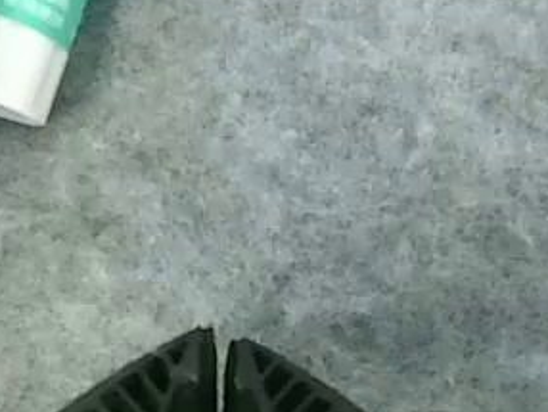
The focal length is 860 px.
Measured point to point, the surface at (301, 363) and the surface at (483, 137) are 2.0 in apart.
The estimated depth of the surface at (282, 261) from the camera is 6.0 in.
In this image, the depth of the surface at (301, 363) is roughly 5.9 in.
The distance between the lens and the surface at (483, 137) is 6.0 in.
